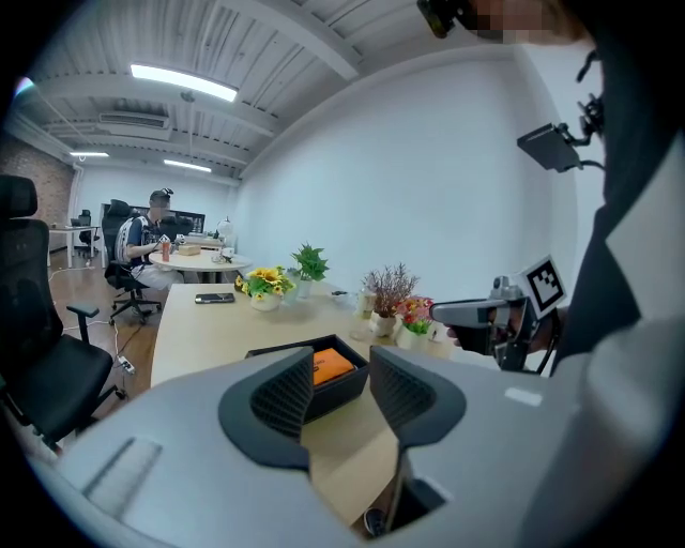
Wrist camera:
the container at (321, 346) depth (from camera) (metres): 0.36
farther from viewpoint pixel (264, 233) vs pixel (236, 172): pixel (236, 172)
lens-to-pixel (352, 278) distance (metres): 1.20
pixel (243, 191) to pixel (331, 207) depth separation (metres): 2.18
